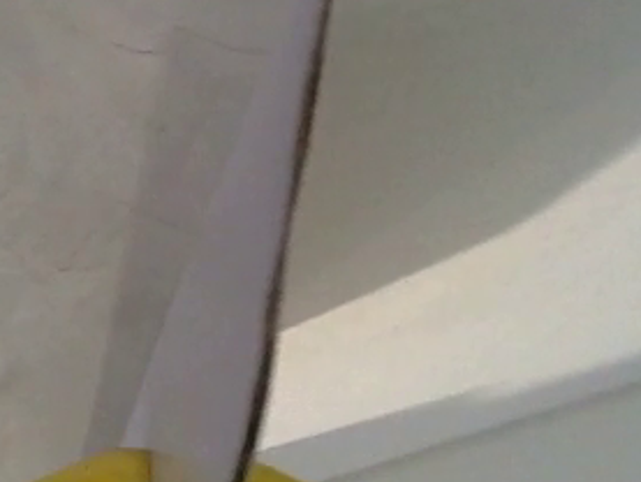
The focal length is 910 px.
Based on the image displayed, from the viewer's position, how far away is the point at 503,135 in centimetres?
21.4

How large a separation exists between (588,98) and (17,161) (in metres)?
0.134

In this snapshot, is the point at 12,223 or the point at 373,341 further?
the point at 373,341

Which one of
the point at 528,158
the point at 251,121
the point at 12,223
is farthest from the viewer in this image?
the point at 528,158

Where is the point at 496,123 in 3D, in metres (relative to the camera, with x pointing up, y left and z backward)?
(0.027, -0.039, -0.213)

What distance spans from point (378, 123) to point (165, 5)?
5.3cm

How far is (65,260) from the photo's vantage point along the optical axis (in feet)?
0.564

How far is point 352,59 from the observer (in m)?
0.197

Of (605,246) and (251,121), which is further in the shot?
(605,246)

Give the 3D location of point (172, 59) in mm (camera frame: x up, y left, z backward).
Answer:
(37, 30, -180)

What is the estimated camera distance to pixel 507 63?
0.704ft

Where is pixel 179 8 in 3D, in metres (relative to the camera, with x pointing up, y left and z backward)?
(0.047, 0.028, -0.181)

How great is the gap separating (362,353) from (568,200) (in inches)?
2.46

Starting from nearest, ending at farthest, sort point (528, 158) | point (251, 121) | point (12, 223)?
point (12, 223) → point (251, 121) → point (528, 158)

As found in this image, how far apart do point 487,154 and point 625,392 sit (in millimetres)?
67

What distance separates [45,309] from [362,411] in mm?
70

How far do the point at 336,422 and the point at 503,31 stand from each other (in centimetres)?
9.5

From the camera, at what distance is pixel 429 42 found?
0.205 m

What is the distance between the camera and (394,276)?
20.1cm

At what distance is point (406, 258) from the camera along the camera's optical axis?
20.2 centimetres

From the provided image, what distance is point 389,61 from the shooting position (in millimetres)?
201

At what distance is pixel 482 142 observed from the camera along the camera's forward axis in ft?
0.694

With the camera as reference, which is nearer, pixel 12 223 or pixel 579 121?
pixel 12 223
